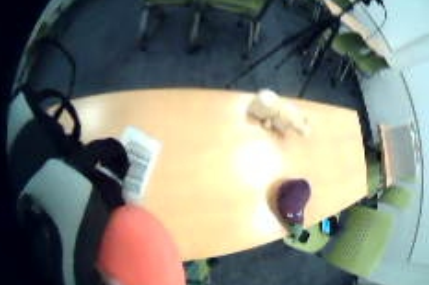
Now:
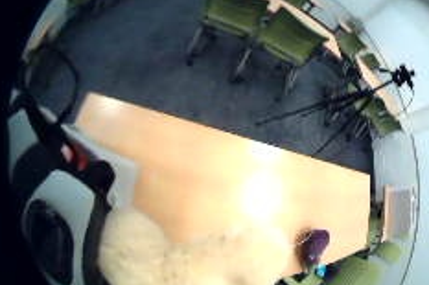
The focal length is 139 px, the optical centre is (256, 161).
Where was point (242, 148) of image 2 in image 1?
[170, 98]
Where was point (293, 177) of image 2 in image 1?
[245, 118]
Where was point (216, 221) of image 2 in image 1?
[156, 188]
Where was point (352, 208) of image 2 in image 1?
[341, 149]
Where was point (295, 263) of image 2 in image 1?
[278, 225]
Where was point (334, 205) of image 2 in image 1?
[314, 146]
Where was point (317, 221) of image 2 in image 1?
[293, 168]
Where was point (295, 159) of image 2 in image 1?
[243, 96]
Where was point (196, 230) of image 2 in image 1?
[139, 203]
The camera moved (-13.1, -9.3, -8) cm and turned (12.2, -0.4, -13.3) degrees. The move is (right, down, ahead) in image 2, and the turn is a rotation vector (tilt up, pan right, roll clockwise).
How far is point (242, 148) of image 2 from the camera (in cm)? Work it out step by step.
In image 1: (170, 98)
Lens distortion: too large to triangulate
Depth by eye ≈ 39.2 cm
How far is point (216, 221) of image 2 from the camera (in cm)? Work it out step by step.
In image 1: (156, 188)
Lens distortion: too large to triangulate
Depth by eye ≈ 33.1 cm
